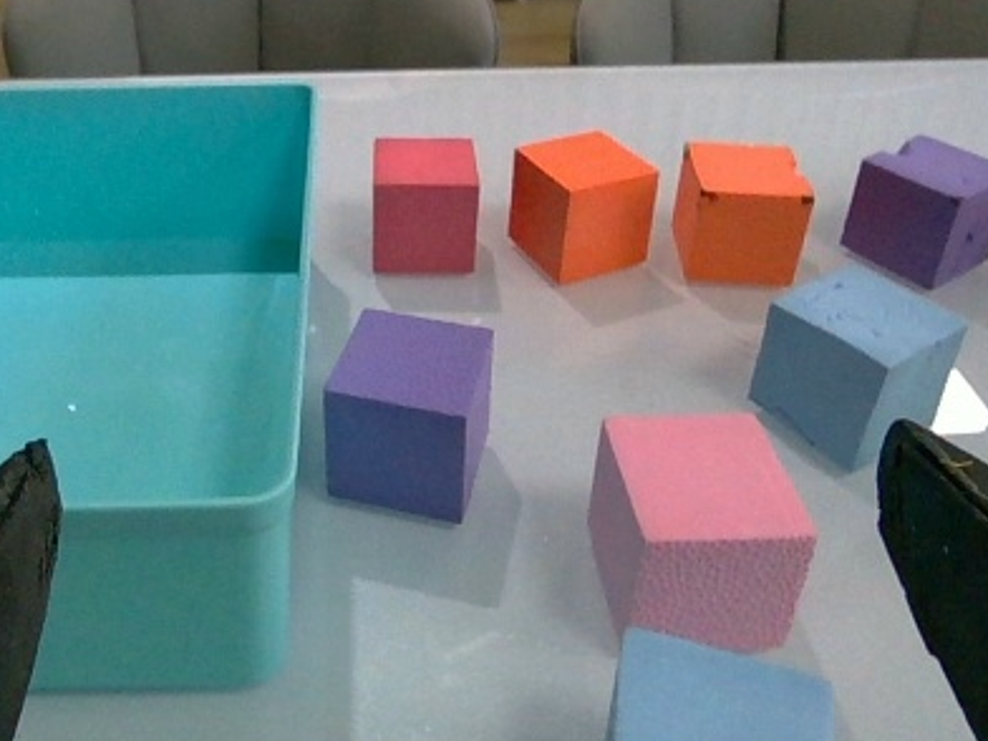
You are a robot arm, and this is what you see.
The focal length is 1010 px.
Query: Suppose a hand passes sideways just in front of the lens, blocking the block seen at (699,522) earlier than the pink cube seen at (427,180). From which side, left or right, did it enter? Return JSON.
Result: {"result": "right"}
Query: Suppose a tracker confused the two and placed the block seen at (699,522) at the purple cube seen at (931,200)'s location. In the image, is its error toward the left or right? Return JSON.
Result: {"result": "right"}
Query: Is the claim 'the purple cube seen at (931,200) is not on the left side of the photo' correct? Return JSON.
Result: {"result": "yes"}
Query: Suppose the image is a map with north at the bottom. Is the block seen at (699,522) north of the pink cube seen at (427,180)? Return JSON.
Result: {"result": "yes"}
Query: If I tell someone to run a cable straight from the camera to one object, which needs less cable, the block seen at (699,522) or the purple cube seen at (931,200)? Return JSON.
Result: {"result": "the block"}
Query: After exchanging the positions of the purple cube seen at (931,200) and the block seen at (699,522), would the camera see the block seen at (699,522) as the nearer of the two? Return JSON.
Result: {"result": "no"}
